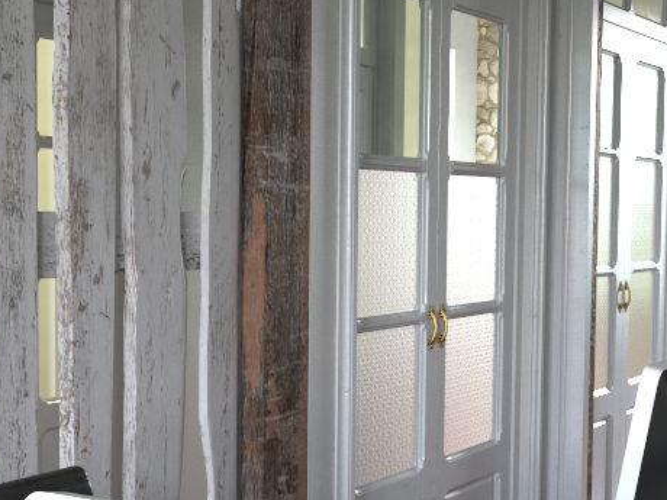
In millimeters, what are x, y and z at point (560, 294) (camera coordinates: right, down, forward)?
(728, 144, 4089)

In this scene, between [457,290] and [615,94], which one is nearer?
[457,290]

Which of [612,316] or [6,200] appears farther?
[612,316]

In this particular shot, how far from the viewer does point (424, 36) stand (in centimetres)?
347

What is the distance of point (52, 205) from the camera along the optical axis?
18.2 feet

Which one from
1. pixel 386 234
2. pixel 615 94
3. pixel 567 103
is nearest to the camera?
pixel 386 234

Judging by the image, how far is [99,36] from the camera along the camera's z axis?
2374mm

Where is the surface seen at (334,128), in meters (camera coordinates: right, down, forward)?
(0.00, -0.28, 2.98)

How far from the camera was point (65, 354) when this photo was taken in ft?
7.64

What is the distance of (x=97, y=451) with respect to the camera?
2.39m

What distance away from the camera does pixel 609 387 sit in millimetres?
4799

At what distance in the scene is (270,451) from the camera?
2798mm

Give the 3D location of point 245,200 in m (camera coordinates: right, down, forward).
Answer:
(-0.19, -0.11, 2.78)

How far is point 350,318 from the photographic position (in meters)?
3.02

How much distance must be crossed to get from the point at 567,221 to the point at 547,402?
1.94ft

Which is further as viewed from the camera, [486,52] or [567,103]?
[567,103]

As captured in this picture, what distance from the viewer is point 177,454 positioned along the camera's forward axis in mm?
2596

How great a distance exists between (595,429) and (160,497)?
2.50 m

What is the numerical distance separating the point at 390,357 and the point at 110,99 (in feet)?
4.10

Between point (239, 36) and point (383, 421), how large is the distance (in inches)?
44.3

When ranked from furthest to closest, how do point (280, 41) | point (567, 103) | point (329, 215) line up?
point (567, 103), point (329, 215), point (280, 41)

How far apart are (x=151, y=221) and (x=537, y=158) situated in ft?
5.90

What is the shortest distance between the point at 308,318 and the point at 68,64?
88cm
